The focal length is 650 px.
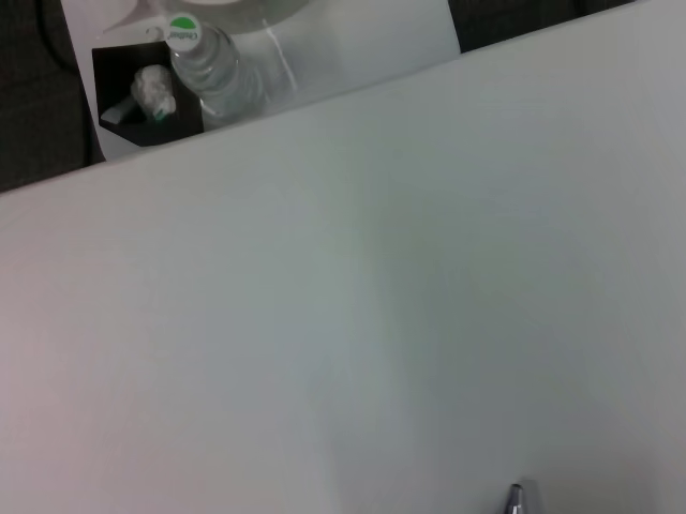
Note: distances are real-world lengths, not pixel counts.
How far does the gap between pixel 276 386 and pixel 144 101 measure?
52.6 centimetres

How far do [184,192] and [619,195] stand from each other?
0.404ft

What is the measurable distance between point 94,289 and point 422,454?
0.106m

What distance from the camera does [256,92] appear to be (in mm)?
694

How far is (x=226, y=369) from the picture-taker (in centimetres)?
19.0

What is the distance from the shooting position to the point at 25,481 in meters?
0.194

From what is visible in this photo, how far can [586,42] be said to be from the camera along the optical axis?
18.4cm

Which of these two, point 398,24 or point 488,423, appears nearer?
point 488,423

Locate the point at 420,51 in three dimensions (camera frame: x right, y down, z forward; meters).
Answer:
(0.089, -0.219, 0.690)

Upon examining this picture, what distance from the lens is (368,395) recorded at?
18.8 centimetres

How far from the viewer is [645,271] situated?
18.4 cm

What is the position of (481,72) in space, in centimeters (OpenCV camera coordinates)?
(4.1, -5.3, 18.5)

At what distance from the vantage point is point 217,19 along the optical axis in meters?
0.640

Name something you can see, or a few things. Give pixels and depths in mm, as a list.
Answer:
- crumpled whitish wad [152,88]: 641 mm

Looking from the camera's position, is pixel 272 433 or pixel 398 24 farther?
pixel 398 24

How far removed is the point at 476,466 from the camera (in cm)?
18.6

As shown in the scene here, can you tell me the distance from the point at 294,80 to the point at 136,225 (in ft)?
1.754
